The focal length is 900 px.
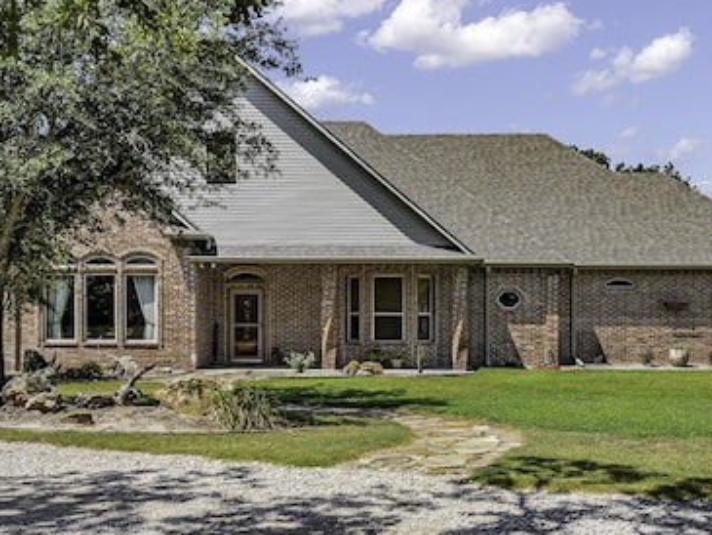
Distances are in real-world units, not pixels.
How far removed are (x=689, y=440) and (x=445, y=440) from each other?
3192 millimetres

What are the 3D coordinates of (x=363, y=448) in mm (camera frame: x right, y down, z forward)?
(100, 2244, 11175)

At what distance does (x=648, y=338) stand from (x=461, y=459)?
57.1 feet

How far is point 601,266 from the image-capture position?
25.9 meters

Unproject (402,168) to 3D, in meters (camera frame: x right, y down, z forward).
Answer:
(1.59, -3.31, 30.27)

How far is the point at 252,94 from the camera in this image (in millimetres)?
25196

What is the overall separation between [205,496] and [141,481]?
45.1 inches

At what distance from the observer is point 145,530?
7.44 metres

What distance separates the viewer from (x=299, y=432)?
1256 centimetres

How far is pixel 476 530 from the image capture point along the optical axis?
7230mm

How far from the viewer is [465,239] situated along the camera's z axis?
26.0m

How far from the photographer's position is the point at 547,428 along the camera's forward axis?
1282cm

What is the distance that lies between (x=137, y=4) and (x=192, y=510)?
4.48 meters

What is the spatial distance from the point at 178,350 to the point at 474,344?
321 inches

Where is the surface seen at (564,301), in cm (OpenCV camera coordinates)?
(616, 101, 2627)

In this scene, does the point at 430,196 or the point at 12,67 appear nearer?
the point at 12,67

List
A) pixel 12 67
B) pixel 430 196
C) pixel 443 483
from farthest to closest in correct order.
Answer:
pixel 430 196, pixel 12 67, pixel 443 483

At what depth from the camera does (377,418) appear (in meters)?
14.2

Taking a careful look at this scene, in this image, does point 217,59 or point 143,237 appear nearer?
point 217,59

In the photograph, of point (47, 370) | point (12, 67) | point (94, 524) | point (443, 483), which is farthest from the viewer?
point (47, 370)

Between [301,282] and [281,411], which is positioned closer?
[281,411]

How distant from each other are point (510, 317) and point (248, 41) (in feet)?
43.2

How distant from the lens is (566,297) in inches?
1037
